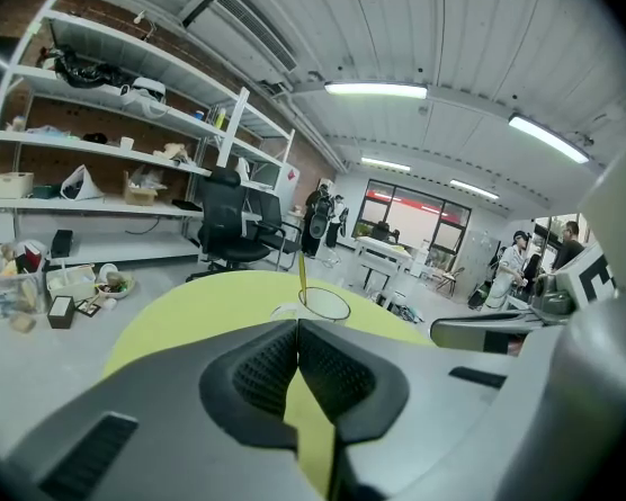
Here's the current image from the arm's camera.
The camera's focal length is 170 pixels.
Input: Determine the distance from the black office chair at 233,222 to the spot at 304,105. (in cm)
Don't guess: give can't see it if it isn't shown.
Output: As the crow flies, the black office chair at 233,222 to the spot at 304,105 is 342 cm.
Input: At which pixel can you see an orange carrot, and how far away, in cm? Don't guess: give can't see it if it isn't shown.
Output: can't see it
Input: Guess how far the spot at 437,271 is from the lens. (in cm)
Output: The range from the camera to the spot at 437,271 is 535 cm.
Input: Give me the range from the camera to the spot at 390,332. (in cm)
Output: From where the picture was taken, the spot at 390,332 is about 46 cm away.
